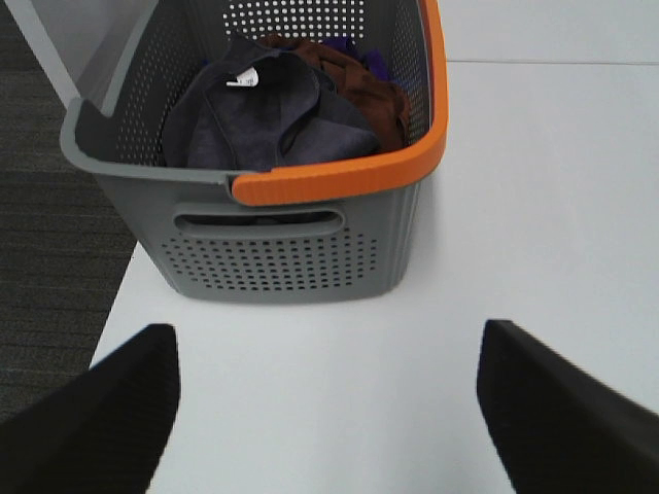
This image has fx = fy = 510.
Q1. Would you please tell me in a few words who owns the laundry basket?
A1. Can't tell from the photo.

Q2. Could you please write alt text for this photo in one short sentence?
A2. A plastic basket with an orange-trimmed rim holds dark and brown fabric on a white surface, with two dark gripper fingers in the foreground.

Q3. Distance of the dark charcoal-navy soft cloth towel seen at (270, 124) from the lens? No need to be exact.
A3. 525 mm.

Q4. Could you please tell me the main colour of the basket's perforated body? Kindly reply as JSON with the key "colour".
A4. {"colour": "grey"}

Q5. Give me the depth of point (125, 234). No need to be exact.
A5. 1384 mm.

